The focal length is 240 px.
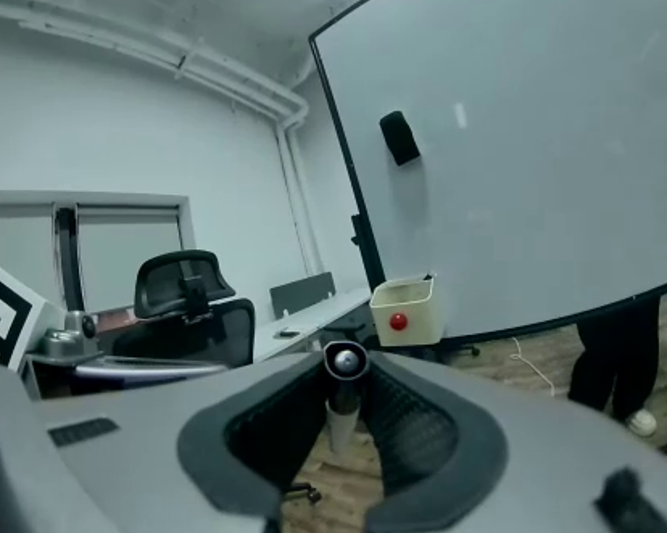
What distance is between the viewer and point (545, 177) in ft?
1.053

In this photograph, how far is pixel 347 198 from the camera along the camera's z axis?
2376 millimetres

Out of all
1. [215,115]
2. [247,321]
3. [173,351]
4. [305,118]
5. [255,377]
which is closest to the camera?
[255,377]

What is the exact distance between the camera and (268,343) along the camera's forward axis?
1.258 metres

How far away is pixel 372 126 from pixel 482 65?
26.7 centimetres

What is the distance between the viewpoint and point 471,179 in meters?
0.396

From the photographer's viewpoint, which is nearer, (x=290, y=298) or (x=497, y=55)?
(x=497, y=55)

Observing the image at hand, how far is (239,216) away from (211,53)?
1.343 meters

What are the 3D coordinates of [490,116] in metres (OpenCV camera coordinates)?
(0.294, -0.273, 0.350)

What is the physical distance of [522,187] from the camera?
0.347 m

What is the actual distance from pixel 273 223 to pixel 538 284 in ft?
6.956

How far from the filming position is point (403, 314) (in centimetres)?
40.8

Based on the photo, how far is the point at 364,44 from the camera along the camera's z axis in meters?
0.451

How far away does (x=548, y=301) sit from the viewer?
352mm

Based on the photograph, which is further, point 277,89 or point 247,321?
point 277,89

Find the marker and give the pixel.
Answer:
(342,392)

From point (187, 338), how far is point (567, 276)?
3.221ft

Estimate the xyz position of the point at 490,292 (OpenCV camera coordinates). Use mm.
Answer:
(294, 55, 411)
